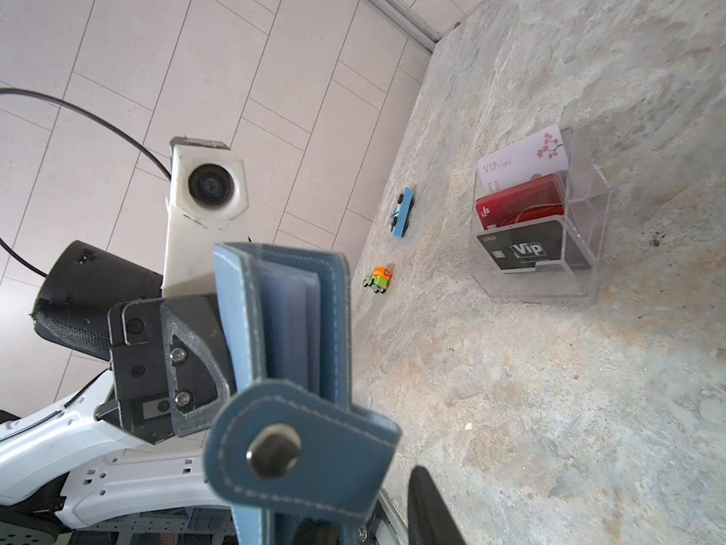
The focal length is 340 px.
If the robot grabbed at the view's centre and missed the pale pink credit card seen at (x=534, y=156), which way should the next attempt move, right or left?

Right.

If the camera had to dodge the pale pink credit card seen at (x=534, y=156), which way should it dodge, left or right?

Left.

